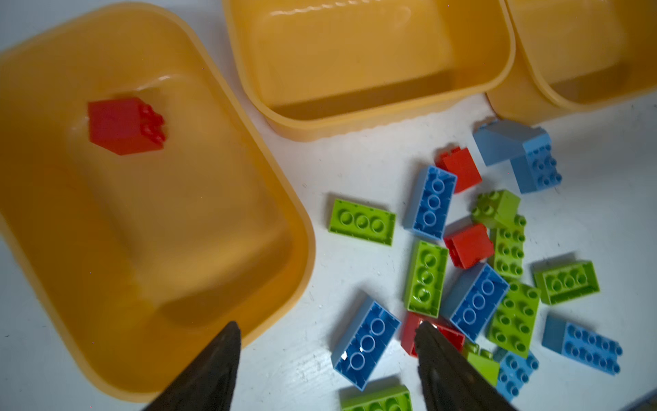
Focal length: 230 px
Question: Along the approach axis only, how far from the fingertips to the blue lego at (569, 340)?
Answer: 8.4 cm

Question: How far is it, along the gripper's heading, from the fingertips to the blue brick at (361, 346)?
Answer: 6.8 cm

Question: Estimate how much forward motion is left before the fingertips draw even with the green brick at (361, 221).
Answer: 13.6 cm

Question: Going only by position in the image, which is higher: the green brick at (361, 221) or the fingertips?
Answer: the green brick at (361, 221)

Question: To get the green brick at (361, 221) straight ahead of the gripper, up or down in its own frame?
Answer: down

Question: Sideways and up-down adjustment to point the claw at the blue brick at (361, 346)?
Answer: right: 3.2 cm and down: 11.2 cm

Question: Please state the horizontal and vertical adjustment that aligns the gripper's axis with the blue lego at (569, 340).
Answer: right: 24.5 cm and down: 13.3 cm

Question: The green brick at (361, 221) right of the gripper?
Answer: yep

